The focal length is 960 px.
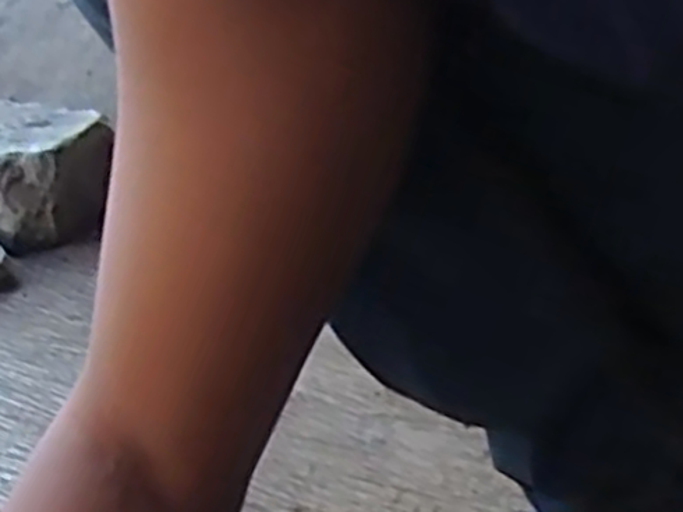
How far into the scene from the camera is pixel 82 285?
88.4cm

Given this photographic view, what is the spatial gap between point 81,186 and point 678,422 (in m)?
0.694

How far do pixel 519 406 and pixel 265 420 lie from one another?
11.9cm

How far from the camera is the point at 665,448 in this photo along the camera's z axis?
1.366 feet

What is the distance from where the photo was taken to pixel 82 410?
338 mm

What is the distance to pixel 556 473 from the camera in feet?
1.374

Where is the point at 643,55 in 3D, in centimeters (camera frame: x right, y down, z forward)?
(6.8, -4.5, 24.3)

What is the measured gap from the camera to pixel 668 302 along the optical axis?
38.2cm

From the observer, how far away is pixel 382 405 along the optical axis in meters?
0.690

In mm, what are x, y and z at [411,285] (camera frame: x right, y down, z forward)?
(28, 13, 404)

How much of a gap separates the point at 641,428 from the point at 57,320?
54.8 centimetres

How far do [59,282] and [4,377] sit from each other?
0.555 feet

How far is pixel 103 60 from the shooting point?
4.630 ft

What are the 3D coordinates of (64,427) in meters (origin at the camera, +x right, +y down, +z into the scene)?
(-0.101, 0.063, 0.339)

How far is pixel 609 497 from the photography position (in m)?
0.422

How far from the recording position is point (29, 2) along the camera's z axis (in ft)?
5.429
